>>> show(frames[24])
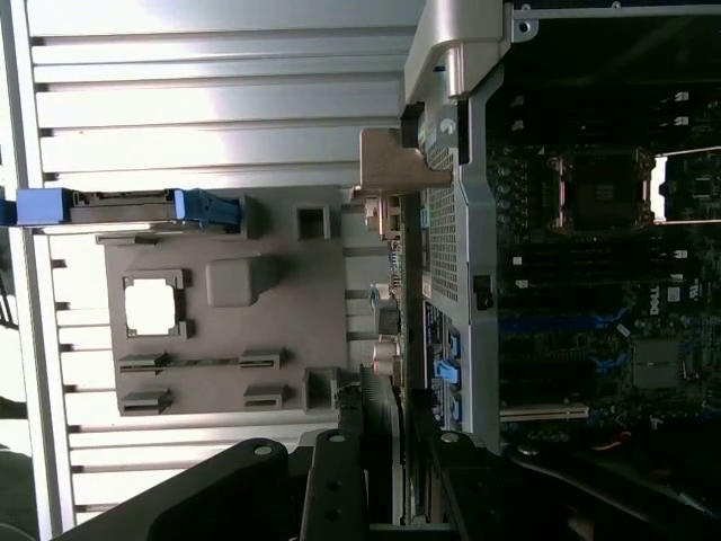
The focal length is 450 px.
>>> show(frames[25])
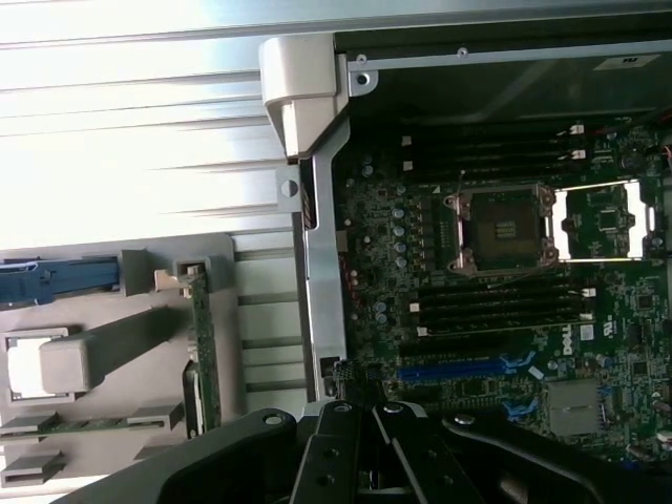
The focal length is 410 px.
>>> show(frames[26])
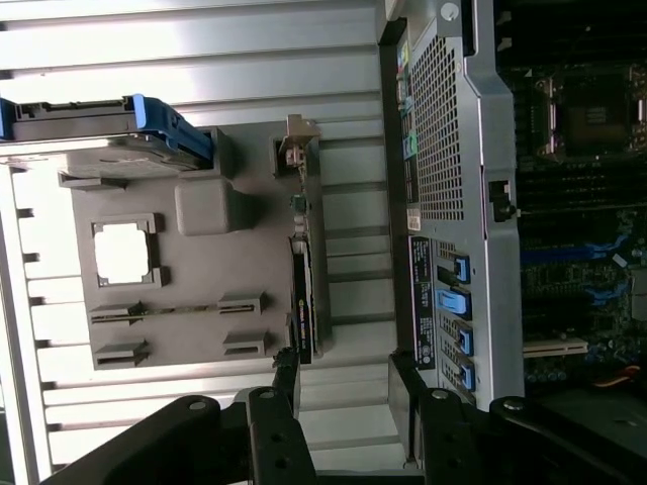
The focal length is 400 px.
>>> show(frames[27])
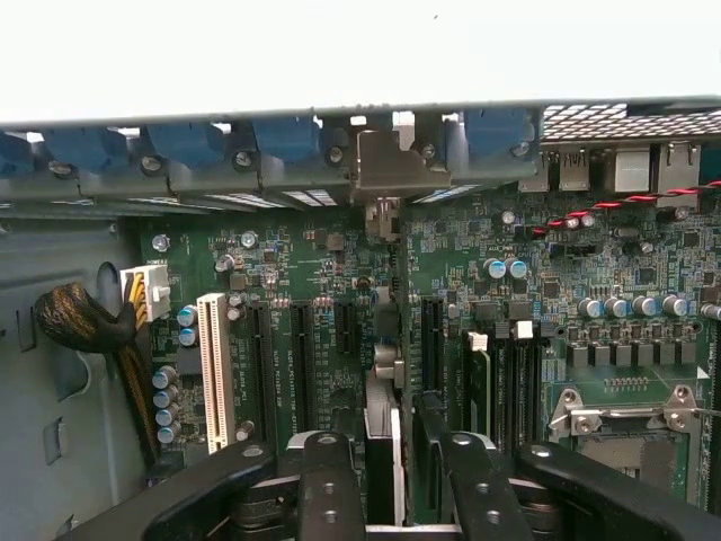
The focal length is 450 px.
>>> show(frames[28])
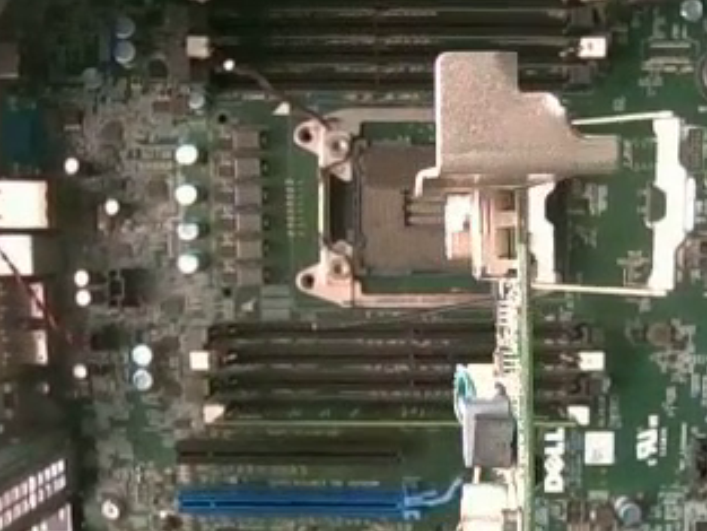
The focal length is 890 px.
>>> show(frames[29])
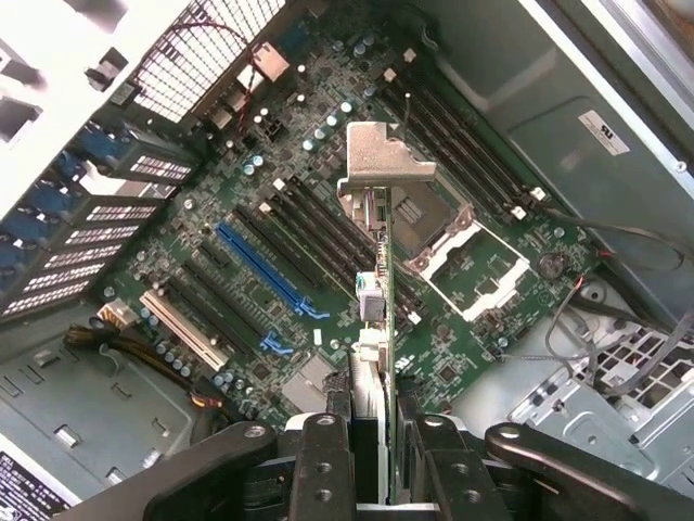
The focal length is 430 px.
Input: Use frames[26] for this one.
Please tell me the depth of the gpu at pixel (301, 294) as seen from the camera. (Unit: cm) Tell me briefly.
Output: It's about 28.1 cm away.
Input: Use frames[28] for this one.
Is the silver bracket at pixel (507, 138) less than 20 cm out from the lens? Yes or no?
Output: yes
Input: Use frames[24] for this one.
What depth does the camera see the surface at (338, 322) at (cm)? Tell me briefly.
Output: Depth: 41.5 cm.
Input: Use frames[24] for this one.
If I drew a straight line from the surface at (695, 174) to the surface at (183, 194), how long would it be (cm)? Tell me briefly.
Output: Approximately 43.2 cm.
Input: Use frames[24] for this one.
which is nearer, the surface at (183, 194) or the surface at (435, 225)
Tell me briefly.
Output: The surface at (183, 194) is the nearer one.
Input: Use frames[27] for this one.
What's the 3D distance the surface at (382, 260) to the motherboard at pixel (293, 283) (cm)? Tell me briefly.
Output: Roughly 4.3 cm.
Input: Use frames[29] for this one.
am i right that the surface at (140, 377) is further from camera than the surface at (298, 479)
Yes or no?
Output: yes
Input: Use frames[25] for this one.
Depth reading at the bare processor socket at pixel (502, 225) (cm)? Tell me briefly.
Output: It's about 35.1 cm away.
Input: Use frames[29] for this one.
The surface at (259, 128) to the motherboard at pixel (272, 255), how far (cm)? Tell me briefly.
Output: Just about 10.0 cm.
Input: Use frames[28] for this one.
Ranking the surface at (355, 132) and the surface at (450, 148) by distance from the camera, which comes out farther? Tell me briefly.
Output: That's the surface at (355, 132).
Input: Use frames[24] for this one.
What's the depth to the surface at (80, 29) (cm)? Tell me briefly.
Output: About 39.6 cm.
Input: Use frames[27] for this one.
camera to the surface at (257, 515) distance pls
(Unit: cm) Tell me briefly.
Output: Its depth is about 9.3 cm.
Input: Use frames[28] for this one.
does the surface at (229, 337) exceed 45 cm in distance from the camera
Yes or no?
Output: no
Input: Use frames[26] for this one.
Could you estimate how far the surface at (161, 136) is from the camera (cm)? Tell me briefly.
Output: About 21.3 cm from the camera.
